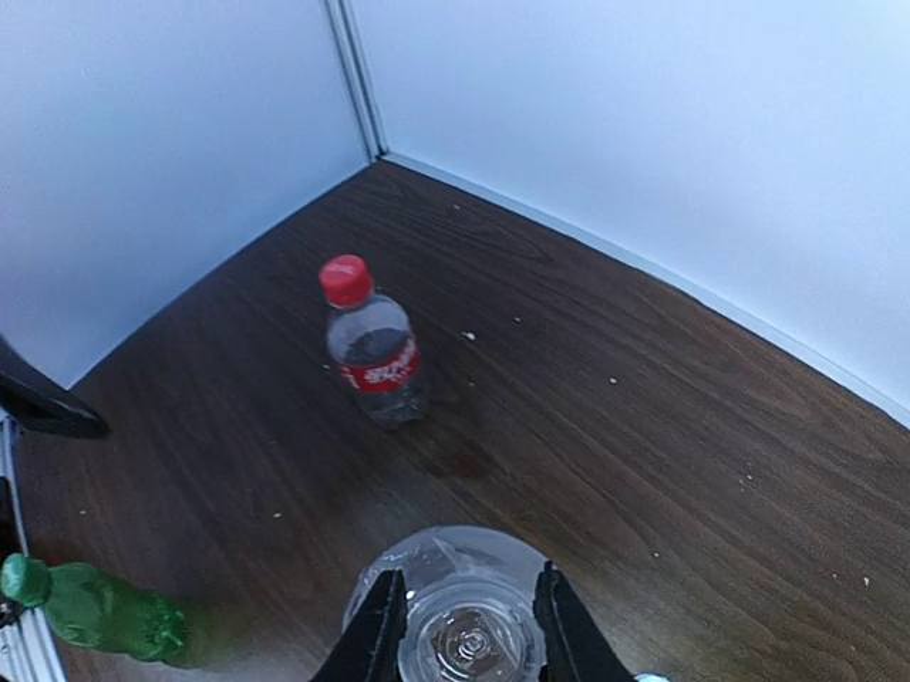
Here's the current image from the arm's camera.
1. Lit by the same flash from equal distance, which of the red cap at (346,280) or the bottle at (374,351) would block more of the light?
The bottle.
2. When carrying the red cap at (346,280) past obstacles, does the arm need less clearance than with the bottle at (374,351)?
Yes.
